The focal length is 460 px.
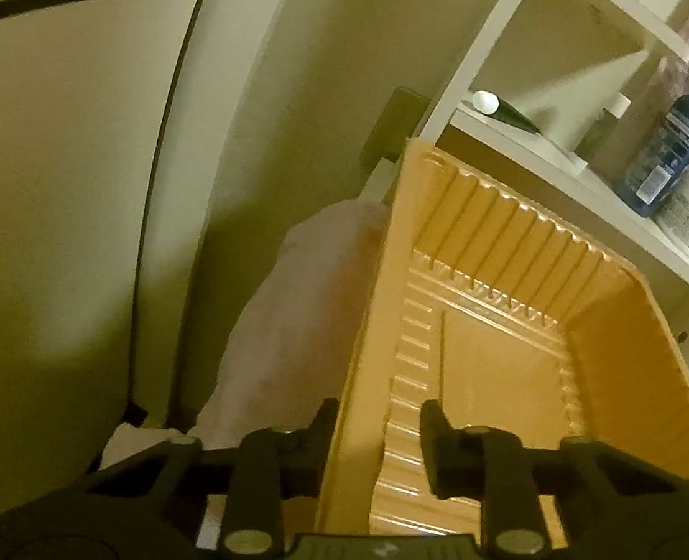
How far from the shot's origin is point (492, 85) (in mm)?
352

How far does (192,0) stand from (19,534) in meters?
0.367

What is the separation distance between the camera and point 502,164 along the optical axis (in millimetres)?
334

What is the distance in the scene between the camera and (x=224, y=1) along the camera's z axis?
31.8cm

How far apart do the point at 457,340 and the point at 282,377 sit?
0.374 ft

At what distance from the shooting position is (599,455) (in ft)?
0.256

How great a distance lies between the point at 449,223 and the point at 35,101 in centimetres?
27.3

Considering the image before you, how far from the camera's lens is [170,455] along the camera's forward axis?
8.5 centimetres

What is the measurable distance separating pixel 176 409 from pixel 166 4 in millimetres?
611

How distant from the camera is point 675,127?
275mm

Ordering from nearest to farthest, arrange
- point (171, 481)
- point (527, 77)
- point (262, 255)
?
point (171, 481)
point (527, 77)
point (262, 255)

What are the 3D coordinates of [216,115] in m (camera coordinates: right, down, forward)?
(-0.117, -0.147, 0.388)

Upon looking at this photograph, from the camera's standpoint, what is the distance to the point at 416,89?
0.379 meters

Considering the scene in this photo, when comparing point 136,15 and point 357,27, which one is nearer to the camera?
point 136,15

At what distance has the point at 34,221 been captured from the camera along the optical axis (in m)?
0.267

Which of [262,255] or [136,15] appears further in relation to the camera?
[262,255]

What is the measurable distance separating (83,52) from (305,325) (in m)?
0.215

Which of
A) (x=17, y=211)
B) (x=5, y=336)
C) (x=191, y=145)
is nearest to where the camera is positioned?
(x=17, y=211)

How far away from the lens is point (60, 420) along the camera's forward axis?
44.1 centimetres

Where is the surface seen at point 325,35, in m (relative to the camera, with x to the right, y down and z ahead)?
(-0.020, -0.213, 0.366)

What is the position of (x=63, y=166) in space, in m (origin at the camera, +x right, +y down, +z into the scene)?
(-0.196, -0.079, 0.273)

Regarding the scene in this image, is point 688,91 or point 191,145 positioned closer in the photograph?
point 688,91

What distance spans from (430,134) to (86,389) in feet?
1.574
